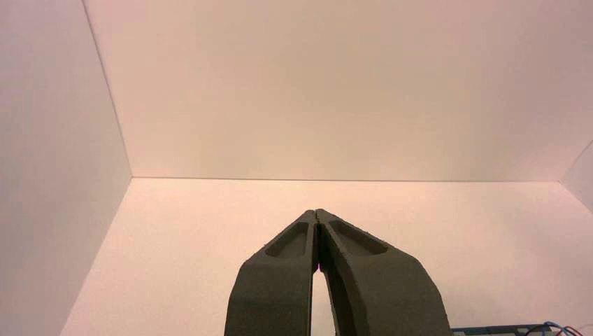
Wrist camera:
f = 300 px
Measured from the camera, the point at x=492, y=226 is 66.7 cm away.
distance from the point at x=131, y=38 to the point at x=334, y=250 is roughly 54.8 cm
Subtracting the depth of the point at x=297, y=263 from that of the point at x=249, y=211 gives 54.9 cm.
The estimated distance from the point at x=297, y=263 to the point at x=249, y=211 is 56.1 cm.
